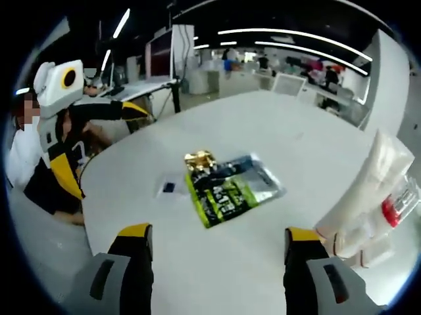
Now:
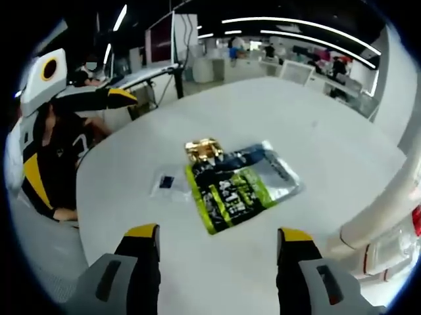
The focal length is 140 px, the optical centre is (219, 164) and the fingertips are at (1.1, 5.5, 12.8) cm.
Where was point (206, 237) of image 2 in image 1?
[202, 231]
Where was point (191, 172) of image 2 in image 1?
[190, 180]
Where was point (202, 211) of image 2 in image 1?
[199, 210]
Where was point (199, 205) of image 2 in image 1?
[197, 206]
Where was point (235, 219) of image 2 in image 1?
[226, 216]
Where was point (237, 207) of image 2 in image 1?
[228, 207]
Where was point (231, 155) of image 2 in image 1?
[223, 165]
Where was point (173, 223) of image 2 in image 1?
[174, 220]
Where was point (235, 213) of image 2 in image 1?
[226, 212]
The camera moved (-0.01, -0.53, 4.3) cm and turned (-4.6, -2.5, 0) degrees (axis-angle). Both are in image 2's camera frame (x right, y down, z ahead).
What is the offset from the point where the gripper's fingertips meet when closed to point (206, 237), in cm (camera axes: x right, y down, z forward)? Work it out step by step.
Same point in image 1: (202, 231)
Lens distortion: small
With the camera's turn undone = (202, 231) rotated by (4.6, 2.5, 0) degrees = (209, 217)
Disparity in y = 217 − 237 = -20 px
Pixels from centre = 217 − 164 = 53 px
Depth = (focal length × move down − pixels from centre × move ahead) / disparity = (140 × (-0.53) − 53 × 4.3) / (-20) = (-74.2 − 227.9) / (-20) = -302.1 / (-20) = 15.1 cm
Right of the camera ≈ -1.5 cm
Down from the camera ≈ 8.9 cm
Offset = (right, down, depth) − fingertips = (-1.5, 8.9, 15.1) − (1.1, 5.5, 12.8) = (-2.6, 3.4, 2.3) cm
Between the fingers? no
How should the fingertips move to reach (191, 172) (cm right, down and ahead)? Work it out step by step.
Same point in image 1: (190, 180)
Lens distortion: small
With the camera's turn undone = (190, 180) rotated by (4.6, 2.5, 0) degrees = (196, 169)
Disparity in x = 196 − 191 = 5 px, too small to triangulate
Estimated depth ≈ 21.6 cm
Right of the camera ≈ -4.5 cm
Down from the camera ≈ 1.4 cm
Offset = (right, down, depth) − fingertips = (-4.5, 1.4, 21.6) − (1.1, 5.5, 12.8) = (-5.6, -4.1, 8.8) cm
Between the fingers? no
